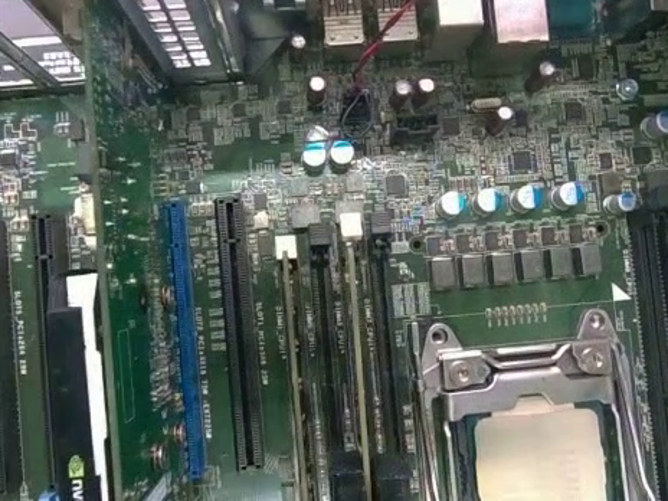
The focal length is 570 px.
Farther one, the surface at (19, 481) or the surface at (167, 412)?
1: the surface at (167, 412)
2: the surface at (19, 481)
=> 2
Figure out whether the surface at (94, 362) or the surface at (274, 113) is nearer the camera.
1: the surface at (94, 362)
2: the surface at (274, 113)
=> 1
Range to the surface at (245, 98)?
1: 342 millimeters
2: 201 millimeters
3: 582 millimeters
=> 2
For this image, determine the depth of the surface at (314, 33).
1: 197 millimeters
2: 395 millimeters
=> 1
